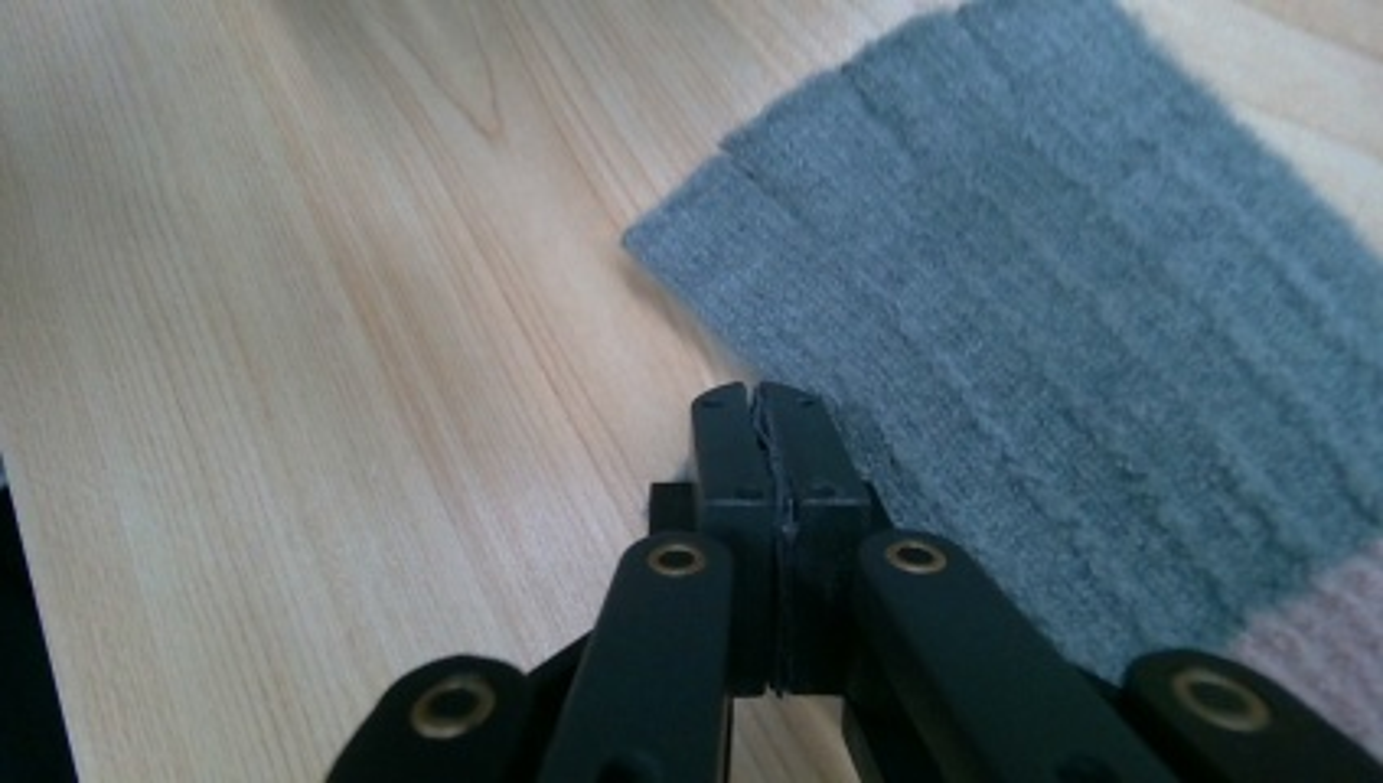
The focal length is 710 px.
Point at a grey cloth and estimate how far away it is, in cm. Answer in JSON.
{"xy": [996, 246], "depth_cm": 11.1}
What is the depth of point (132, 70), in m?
0.171
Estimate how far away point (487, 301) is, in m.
0.135
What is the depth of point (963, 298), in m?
0.109
